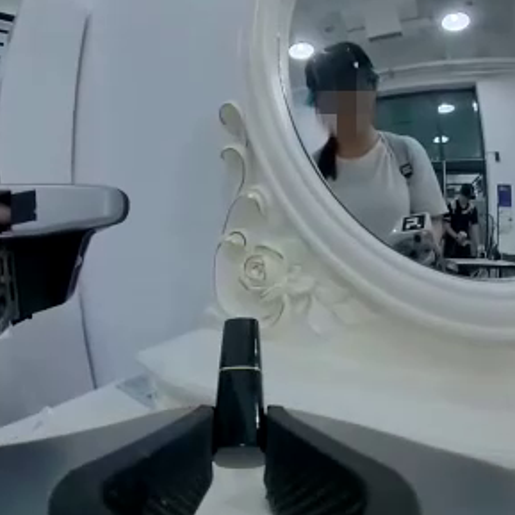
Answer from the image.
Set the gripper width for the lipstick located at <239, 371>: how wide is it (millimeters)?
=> The lipstick located at <239, 371>: about 20 mm.
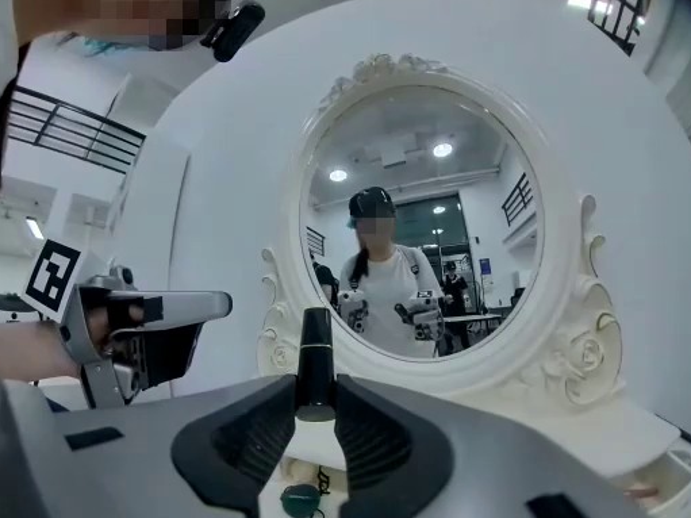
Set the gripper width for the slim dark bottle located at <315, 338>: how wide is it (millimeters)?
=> The slim dark bottle located at <315, 338>: about 19 mm.
